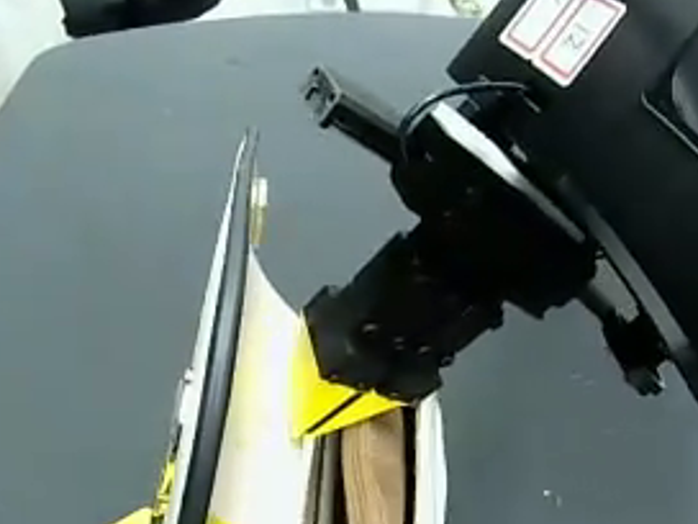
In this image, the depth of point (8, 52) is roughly 235.7 cm.
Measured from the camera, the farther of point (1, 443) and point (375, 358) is point (1, 443).
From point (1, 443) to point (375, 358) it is 28.2 cm.
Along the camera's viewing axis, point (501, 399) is 33.1 cm out.
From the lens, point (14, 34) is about 249.9 cm away.
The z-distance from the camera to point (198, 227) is 41.0 cm.
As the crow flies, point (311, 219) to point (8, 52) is 282.5 cm.
